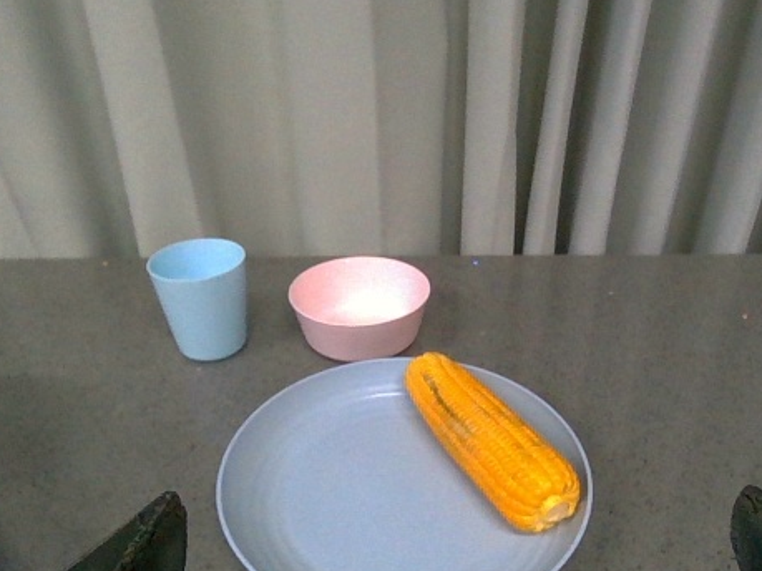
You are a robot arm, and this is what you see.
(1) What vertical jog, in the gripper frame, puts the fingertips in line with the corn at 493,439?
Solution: The TCP, moving up or down in the end effector's frame to center on the corn at 493,439, needs to go 17.2 cm down.
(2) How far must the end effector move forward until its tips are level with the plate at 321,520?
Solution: Still 22.2 cm.
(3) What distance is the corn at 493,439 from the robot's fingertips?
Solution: roughly 30.4 cm
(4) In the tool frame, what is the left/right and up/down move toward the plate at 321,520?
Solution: It's 5.8 cm to the left and 21.5 cm down.
